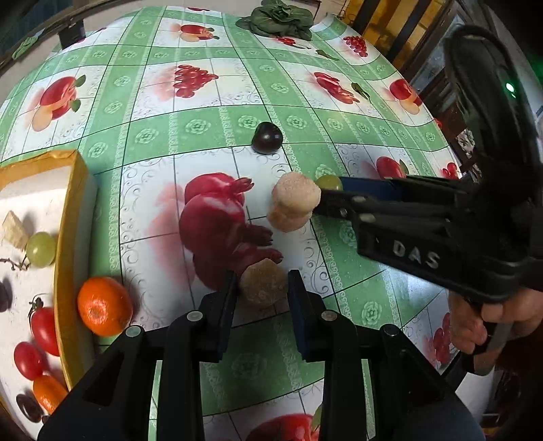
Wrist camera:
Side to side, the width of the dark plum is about 25 mm.
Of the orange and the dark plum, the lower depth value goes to the orange.
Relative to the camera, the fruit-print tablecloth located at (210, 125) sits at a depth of 174 mm.
